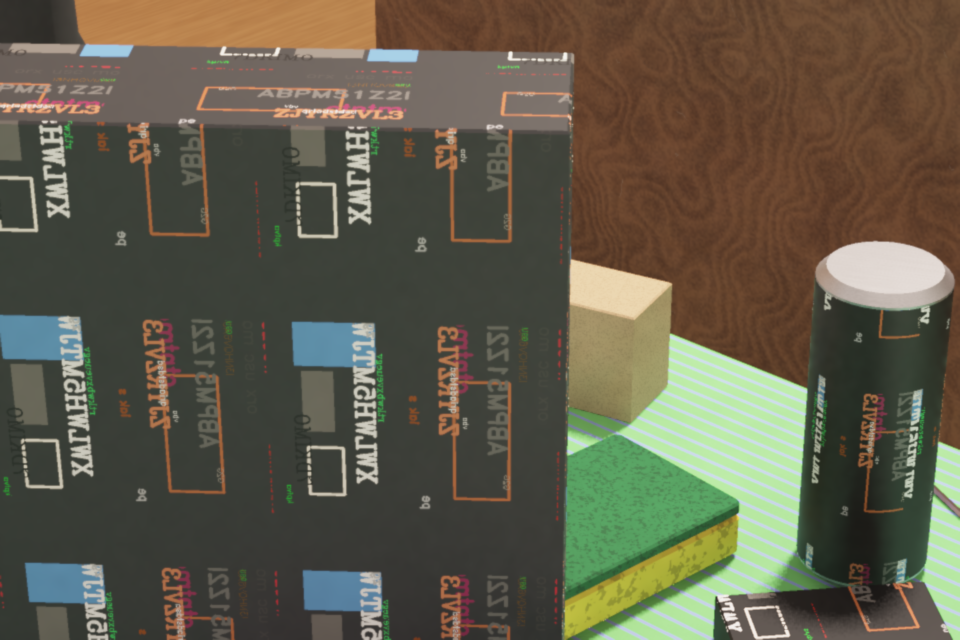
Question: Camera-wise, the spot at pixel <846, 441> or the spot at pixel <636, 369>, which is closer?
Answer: Depth-wise, of the spot at pixel <846, 441> and the spot at pixel <636, 369>, the nearer is the spot at pixel <846, 441>.

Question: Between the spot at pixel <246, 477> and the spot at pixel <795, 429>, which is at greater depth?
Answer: Out of the spot at pixel <246, 477> and the spot at pixel <795, 429>, the one further from the camera is the spot at pixel <795, 429>.

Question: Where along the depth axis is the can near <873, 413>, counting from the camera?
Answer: Judging by eye, the can near <873, 413> is 92.0 cm from the camera.

